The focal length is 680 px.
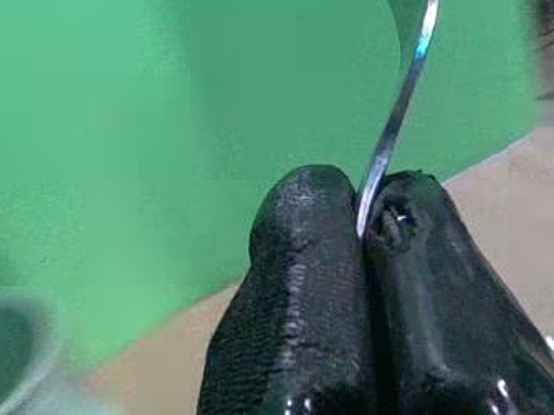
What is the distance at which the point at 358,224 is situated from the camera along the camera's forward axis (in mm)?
81

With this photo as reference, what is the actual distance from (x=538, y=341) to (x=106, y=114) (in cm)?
28.7

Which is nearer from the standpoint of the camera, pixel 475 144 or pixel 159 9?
pixel 159 9

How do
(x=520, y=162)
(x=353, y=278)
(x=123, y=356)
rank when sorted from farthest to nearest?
(x=520, y=162)
(x=123, y=356)
(x=353, y=278)

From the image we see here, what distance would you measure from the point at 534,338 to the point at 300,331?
0.88 inches

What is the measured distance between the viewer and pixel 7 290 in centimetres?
33.6

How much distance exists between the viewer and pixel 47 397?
255 millimetres

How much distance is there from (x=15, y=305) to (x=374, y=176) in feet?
0.839

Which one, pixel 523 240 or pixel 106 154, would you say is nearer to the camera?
pixel 106 154

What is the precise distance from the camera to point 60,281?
347mm

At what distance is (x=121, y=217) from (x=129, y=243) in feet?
0.053

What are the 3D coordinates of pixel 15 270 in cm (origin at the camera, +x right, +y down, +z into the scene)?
(-12.8, 3.0, 33.5)

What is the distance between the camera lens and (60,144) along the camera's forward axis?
320 millimetres

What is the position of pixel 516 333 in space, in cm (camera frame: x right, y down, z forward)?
(2.2, 1.2, 6.2)

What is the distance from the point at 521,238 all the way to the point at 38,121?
0.898 feet

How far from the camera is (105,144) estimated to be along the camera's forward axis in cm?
32.9

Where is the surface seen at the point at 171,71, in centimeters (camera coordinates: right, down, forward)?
(-5.2, -6.7, 32.9)

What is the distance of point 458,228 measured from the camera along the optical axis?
0.075 metres

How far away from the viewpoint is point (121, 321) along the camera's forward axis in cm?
37.2

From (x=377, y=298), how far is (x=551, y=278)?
1.057 ft

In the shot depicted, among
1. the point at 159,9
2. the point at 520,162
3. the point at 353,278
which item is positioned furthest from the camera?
the point at 520,162

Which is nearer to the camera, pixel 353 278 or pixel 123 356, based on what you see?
pixel 353 278

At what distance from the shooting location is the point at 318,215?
77mm
